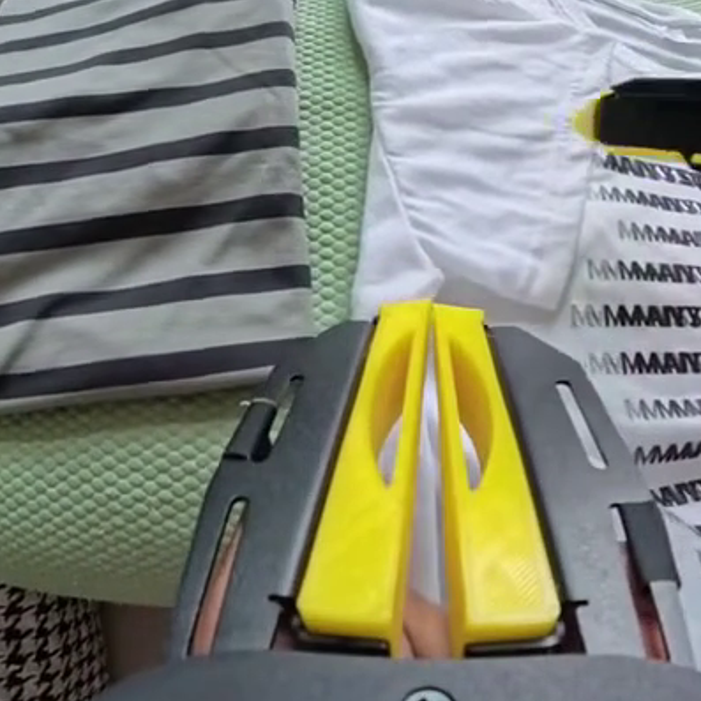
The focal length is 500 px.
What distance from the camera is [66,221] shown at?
0.254 metres

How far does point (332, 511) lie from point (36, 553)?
0.275m

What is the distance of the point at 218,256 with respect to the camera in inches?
10.31

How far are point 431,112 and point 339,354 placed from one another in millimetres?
255

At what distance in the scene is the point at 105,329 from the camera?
24.8 centimetres

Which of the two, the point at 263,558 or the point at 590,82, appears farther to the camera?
the point at 590,82

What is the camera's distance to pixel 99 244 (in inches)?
10.07

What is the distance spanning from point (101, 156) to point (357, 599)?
0.285 metres

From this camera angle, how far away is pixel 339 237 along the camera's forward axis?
283 mm

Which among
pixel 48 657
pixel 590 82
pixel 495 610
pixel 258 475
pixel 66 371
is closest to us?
pixel 495 610

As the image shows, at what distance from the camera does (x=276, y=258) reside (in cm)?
26.4

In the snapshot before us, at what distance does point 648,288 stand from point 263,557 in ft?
0.949

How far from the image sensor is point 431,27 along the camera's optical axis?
31.8 centimetres

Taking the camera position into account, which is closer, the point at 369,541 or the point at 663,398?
the point at 369,541

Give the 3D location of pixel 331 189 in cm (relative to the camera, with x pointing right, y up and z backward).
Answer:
(-1.3, 9.6, -29.0)

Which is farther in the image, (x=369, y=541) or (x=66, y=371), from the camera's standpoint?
(x=66, y=371)

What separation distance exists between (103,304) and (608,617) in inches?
10.42

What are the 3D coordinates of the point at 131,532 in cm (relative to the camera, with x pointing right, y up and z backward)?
(-12.2, -9.8, -25.2)

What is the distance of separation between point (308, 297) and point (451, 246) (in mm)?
84

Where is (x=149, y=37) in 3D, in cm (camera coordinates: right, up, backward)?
(-14.0, 20.0, -27.7)

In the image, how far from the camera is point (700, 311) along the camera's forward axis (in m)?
0.264

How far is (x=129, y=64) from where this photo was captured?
0.890ft

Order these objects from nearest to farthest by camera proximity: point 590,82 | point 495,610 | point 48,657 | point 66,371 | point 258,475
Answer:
point 495,610, point 258,475, point 66,371, point 590,82, point 48,657
